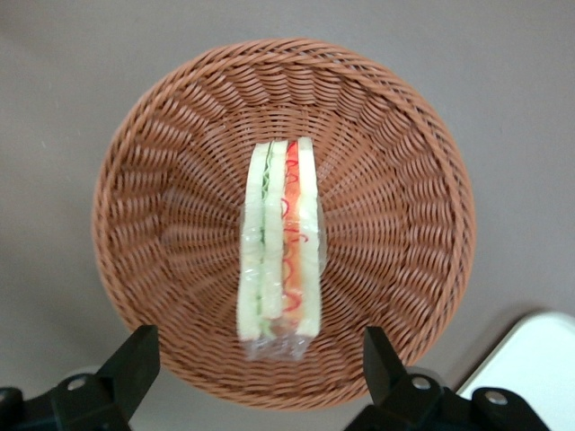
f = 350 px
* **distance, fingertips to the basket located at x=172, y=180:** 18.9 centimetres
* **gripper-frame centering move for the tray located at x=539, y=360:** 25.1 centimetres to the right, 10.8 centimetres down
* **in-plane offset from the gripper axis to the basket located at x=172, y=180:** 9.0 centimetres to the left, 6.3 centimetres up
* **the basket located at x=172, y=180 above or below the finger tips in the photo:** above
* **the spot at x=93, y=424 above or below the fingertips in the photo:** below
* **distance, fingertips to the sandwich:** 7.1 centimetres
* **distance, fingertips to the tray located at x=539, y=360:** 31.2 centimetres
